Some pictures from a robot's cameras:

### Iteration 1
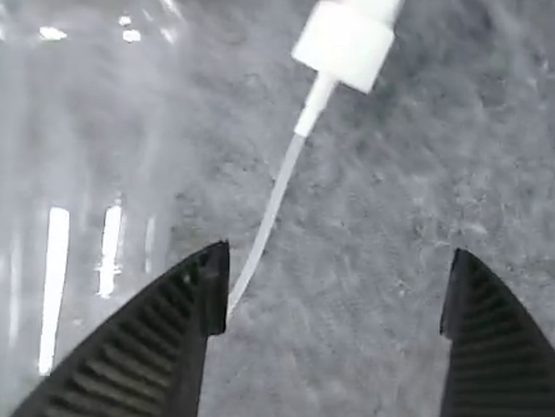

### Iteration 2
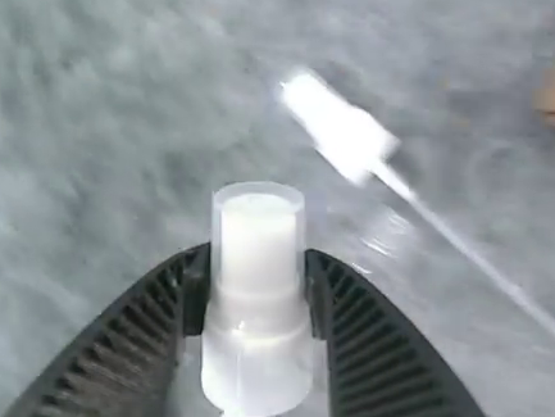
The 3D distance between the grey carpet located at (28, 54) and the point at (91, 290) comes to 4.0 inches.
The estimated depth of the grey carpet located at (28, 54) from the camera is 9.5 inches.
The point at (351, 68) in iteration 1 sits 5.6 inches from the camera.
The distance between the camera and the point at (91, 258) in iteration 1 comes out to 7.0 inches.
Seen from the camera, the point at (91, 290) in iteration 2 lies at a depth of 9.7 inches.
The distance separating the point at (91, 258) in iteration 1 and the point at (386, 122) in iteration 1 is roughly 3.8 inches.
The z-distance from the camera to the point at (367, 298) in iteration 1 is 7.1 inches.
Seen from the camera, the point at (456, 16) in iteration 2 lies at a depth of 8.5 inches.
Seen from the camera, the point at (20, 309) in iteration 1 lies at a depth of 7.2 inches.
